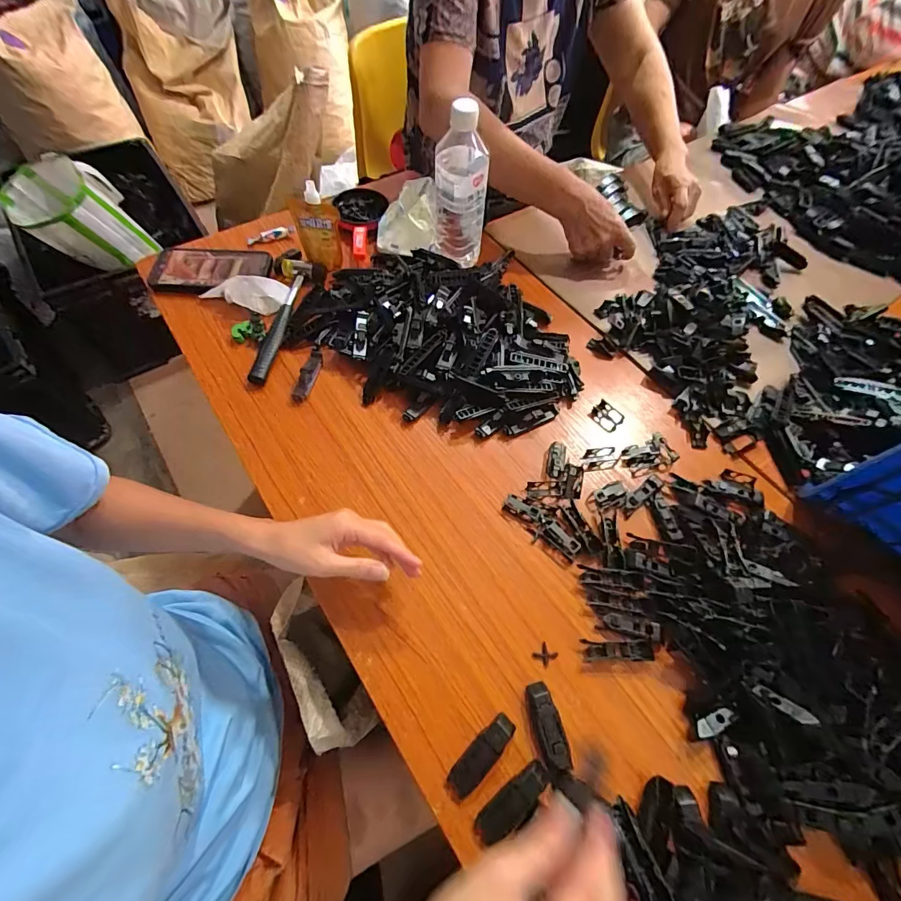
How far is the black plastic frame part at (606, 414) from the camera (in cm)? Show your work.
Edge pixels: (593, 405), (619, 426)
Physical size ≈ 4.2 cm
Size in the image = √((619 − 593)² + (426 − 405)²) = 33 px
Focal length ≈ 420 px
Depth = focal length × physical size / size in the image = 420 × 4.2 / 33 = 53.5 cm
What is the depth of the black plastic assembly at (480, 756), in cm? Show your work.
Edge pixels: (509, 719), (451, 793)
Physical size ≈ 7.9 cm
Size in the image = √((509 − 451)² + (793 − 719)²) = 94 px
Depth = focal length × physical size / size in the image = 420 × 7.9 / 94 = 35.3 cm
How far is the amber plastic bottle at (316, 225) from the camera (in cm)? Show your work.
Edge pixels: (306, 181), (335, 270)
Physical size ≈ 13.5 cm
Size in the image = √((335 − 306)² + (270 − 181)²) = 94 px
Depth = focal length × physical size / size in the image = 420 × 13.5 / 94 = 60.3 cm
